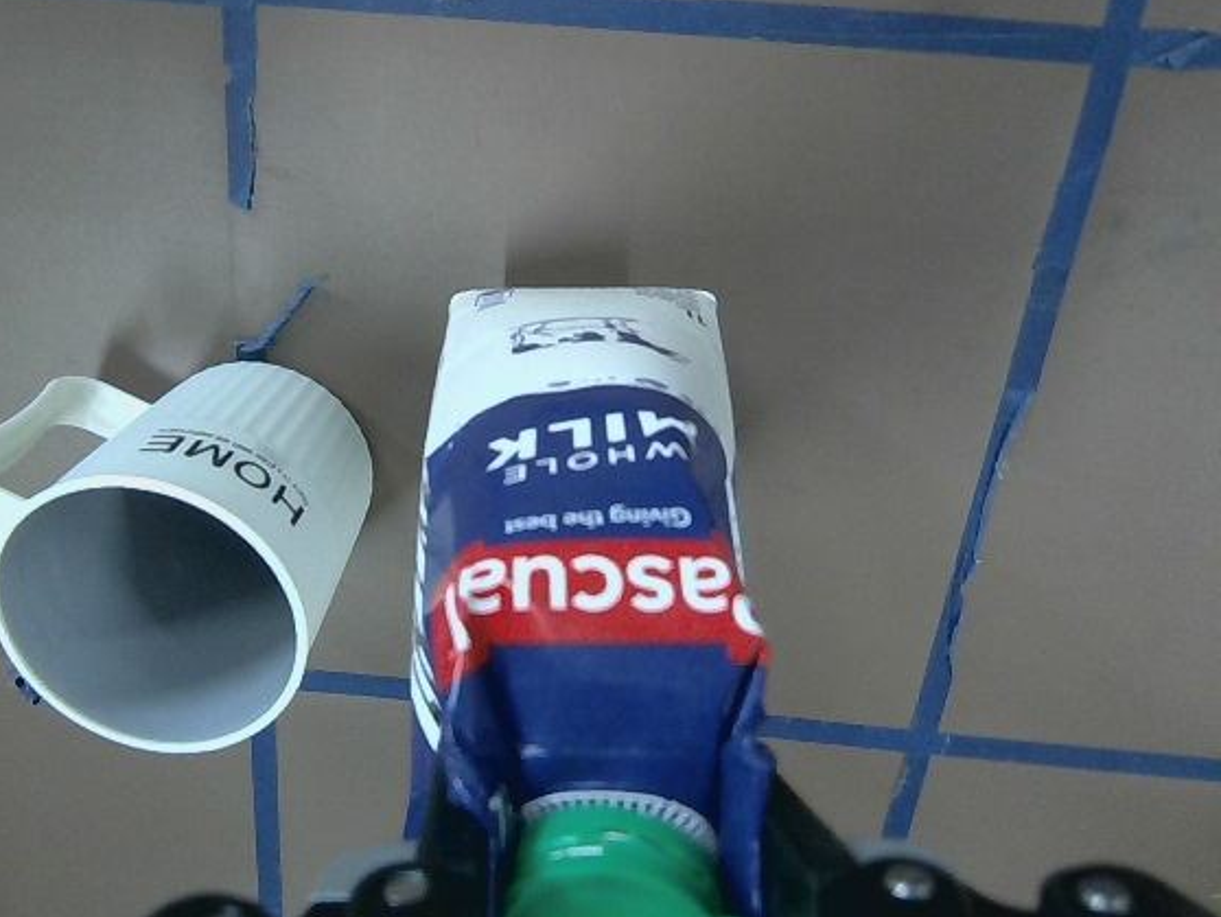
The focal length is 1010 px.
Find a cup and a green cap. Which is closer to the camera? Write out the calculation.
Cup: at (163, 581), depth ≈ 32.2 cm
Green cap: at (605, 880), depth ≈ 12.1 cm
Comparison: 12.1 < 32.2
Closer to the camera: green cap
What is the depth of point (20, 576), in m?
0.265
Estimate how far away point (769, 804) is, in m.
0.131
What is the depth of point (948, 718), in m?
0.366
